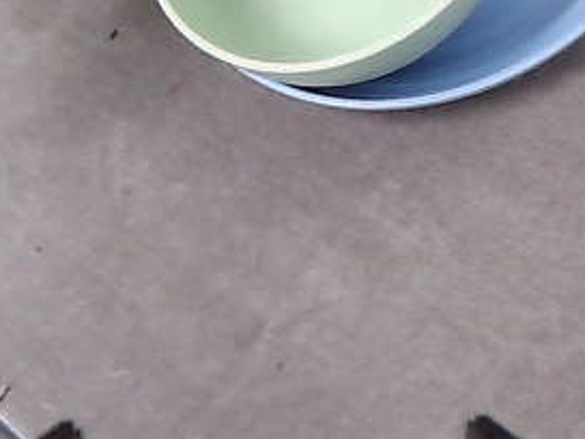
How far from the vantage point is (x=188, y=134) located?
0.386 m

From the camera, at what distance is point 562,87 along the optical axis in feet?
1.127

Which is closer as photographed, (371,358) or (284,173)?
(371,358)

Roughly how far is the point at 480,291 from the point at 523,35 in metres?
0.094

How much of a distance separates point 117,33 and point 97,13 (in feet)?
0.050

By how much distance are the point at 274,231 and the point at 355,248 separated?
0.032 metres

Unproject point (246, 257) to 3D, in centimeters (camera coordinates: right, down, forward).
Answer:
(-1.7, 1.4, 36.0)

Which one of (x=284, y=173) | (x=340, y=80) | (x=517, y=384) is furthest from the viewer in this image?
(x=284, y=173)

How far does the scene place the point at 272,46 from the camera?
366mm

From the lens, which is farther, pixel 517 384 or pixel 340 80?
pixel 340 80

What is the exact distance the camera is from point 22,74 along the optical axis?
421mm

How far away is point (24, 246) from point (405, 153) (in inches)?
6.24

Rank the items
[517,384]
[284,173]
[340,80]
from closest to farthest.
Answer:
1. [517,384]
2. [340,80]
3. [284,173]

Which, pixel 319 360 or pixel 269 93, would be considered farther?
pixel 269 93

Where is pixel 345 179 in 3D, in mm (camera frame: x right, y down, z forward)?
(19, -15, 358)

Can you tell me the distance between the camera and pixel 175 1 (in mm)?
350

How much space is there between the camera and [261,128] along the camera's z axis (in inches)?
14.85

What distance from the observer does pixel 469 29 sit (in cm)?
36.2

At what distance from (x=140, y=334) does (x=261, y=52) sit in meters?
0.115

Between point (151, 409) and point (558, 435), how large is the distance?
14.2 cm

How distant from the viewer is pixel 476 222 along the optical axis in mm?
337

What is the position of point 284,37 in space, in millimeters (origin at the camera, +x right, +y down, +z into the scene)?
(-3, -70, 373)

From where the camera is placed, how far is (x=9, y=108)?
1.368 ft
